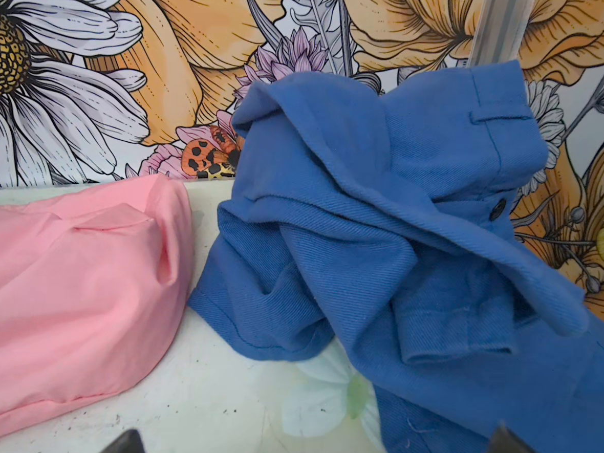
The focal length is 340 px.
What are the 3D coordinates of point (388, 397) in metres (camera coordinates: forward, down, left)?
(0.198, 0.096, -0.052)

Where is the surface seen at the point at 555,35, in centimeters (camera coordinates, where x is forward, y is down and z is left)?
(34.9, -17.9, -25.6)

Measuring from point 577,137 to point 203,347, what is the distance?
38.0 cm

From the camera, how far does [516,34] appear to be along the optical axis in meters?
0.40

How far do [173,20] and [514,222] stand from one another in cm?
44.6

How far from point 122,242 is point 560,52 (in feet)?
1.39

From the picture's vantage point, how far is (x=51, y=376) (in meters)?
0.18

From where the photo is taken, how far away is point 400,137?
0.872ft

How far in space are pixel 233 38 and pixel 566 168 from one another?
0.38m

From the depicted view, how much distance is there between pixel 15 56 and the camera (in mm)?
390

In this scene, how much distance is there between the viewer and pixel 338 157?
0.19m

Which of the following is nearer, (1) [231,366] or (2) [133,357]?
(2) [133,357]

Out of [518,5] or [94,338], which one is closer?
[94,338]

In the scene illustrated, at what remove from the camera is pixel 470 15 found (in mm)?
413

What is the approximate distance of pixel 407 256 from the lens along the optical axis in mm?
177

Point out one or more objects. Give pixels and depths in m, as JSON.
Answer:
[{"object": "dark button", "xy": [496, 210], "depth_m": 0.295}]

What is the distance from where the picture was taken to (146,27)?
1.274 feet
